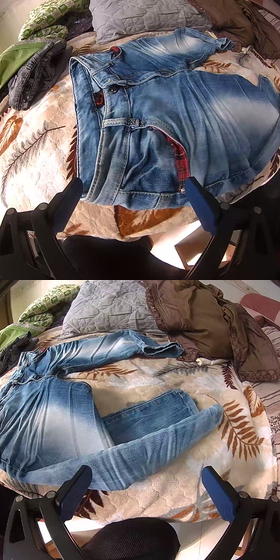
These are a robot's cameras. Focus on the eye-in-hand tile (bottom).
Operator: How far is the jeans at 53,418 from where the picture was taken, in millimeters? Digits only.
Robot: 201
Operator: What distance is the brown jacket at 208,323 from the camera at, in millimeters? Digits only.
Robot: 292
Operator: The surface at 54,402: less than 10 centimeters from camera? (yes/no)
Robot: no
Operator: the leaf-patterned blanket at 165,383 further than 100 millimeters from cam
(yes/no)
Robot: yes
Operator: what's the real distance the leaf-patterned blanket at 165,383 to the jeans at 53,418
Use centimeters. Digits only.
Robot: 23.2
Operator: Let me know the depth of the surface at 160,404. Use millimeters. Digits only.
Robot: 242
